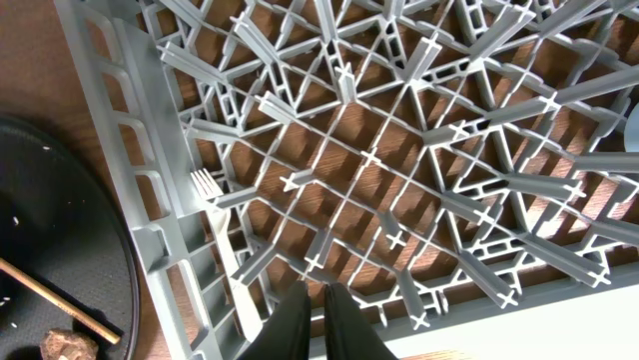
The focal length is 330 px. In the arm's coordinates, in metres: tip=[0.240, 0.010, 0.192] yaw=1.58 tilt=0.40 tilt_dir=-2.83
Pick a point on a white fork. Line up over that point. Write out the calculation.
White fork: pixel (215, 214)
Spot straight below the gripper: (345, 209)
Offset right in the picture ≈ -0.108 m
Offset up in the picture ≈ -0.003 m
Picture right, in the arm's axes = (cos(yaw), sin(yaw)) = (cos(1.58), sin(1.58)) = (-0.009, 1.000)
Picture up, in the arm's axes = (-sin(yaw), cos(yaw)) = (-1.000, -0.009)
Move = offset right × picture right + offset up × picture up = -0.108 × (-0.009, 1.000) + (-0.003) × (-1.000, -0.009) = (0.004, -0.108) m
Target = tip + move = (0.240, 0.010) + (0.004, -0.108) = (0.244, -0.098) m
Length of the move = √(0.004² + (-0.108)²) = 0.108 m
Lined up before the move (within 0.02 m)? 0.108 ≥ 0.02, so no
